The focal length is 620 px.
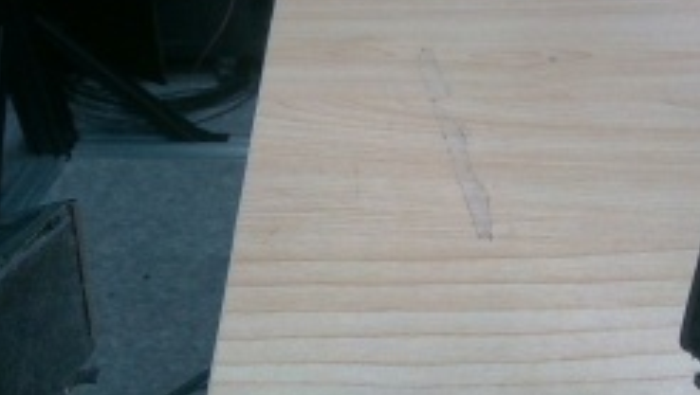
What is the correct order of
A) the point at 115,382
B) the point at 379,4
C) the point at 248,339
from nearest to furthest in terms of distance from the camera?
1. the point at 248,339
2. the point at 379,4
3. the point at 115,382

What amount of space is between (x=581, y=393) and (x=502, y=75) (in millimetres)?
209

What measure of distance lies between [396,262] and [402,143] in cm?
8.2

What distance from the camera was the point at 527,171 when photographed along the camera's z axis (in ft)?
0.981

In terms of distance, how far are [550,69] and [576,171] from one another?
0.318ft

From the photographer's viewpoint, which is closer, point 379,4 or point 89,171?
point 379,4

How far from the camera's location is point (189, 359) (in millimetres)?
1037

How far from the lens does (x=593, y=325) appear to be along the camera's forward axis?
23.1 cm

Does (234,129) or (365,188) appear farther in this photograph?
(234,129)

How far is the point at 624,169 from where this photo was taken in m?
0.302

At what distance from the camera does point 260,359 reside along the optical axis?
0.216m

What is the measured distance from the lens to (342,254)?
25.6 cm

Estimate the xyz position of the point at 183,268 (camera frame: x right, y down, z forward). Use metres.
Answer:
(-0.328, 0.140, 1.203)

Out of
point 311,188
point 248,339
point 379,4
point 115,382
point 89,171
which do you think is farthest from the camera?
point 89,171

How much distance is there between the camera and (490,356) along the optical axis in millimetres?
220

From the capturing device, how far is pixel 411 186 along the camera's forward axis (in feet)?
0.952

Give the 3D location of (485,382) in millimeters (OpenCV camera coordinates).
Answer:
(46, 63, 212)

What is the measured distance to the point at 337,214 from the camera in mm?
275

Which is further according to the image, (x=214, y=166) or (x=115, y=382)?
(x=214, y=166)

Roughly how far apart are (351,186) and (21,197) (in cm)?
125.0

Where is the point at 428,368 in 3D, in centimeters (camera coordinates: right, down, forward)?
(2.7, 6.0, 21.6)

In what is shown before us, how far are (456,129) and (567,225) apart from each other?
8.2 cm

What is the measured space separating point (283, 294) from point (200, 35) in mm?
1457
